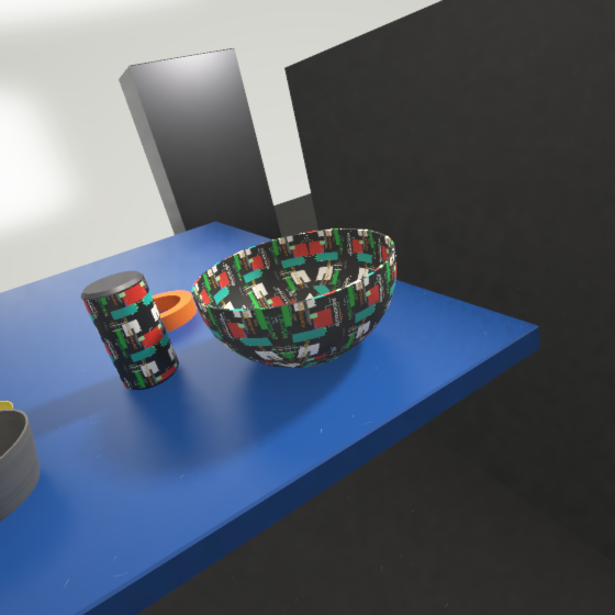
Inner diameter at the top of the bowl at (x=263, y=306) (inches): 8.3
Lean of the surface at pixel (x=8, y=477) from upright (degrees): 14
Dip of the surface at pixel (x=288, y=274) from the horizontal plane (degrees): 67
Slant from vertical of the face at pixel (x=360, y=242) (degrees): 4
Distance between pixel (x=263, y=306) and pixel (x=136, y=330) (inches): 6.2
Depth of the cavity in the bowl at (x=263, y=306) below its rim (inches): 3.7
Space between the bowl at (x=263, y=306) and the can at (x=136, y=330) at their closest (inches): 2.0
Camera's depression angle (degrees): 25
